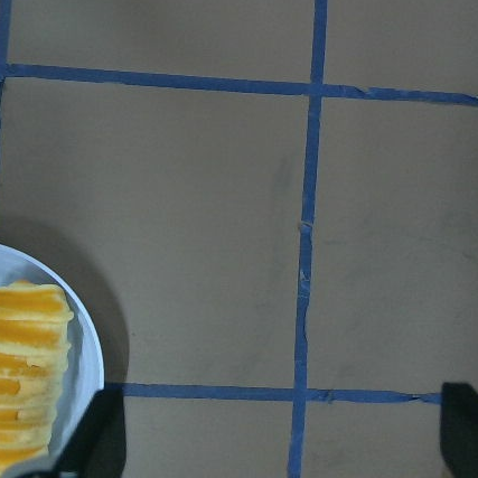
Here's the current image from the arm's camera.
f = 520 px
Pointing the fingers straight at the bread at (9, 400) calls for a shift of 16.6 centimeters left and 8.5 centimeters down.
